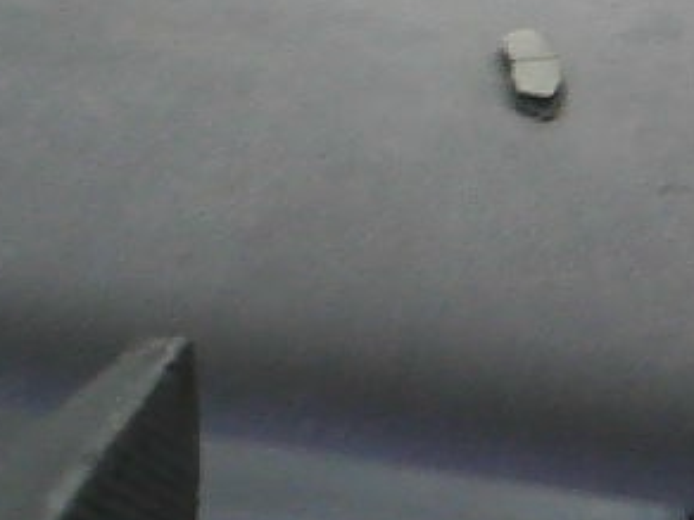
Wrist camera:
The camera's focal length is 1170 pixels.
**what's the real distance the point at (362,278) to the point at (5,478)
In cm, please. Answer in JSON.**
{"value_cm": 52.2}

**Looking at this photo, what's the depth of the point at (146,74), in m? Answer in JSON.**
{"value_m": 0.809}

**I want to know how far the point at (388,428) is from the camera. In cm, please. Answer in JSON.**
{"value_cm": 58.5}

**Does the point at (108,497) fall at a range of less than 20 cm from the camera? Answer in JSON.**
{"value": true}

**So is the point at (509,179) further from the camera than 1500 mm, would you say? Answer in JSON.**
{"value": false}

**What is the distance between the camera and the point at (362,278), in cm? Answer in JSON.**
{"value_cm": 61.7}

